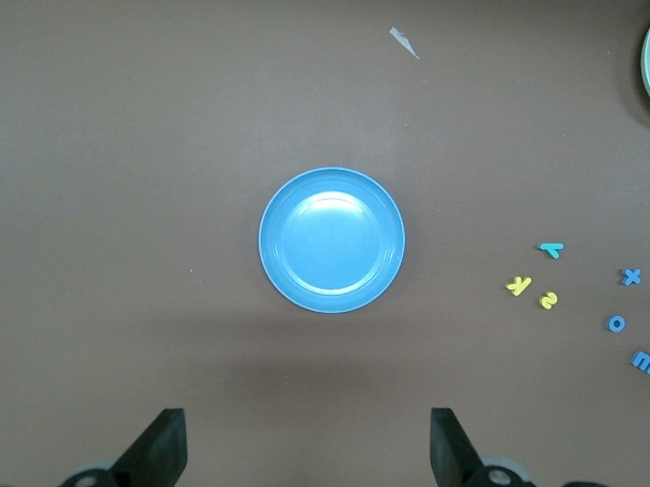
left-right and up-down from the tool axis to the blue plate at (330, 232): right: 0.3 centimetres, up: 6.6 centimetres
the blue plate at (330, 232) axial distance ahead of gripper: 41.9 centimetres
